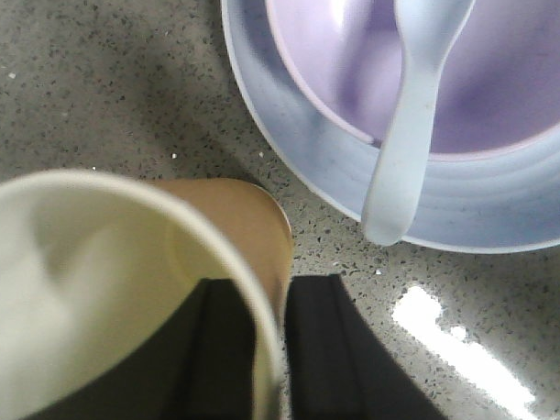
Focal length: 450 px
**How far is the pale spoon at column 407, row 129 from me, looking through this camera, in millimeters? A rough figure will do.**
158 mm.

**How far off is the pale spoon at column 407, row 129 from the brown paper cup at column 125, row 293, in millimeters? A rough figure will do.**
Approximately 113 mm.

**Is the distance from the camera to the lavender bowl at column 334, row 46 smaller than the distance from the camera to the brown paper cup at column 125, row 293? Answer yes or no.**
no

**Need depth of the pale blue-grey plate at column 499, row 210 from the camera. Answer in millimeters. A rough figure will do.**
Depth: 209 mm.

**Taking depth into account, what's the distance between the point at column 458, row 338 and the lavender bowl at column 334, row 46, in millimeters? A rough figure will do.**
Estimated: 157 mm.

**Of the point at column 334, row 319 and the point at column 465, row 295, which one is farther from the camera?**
It would be the point at column 465, row 295.

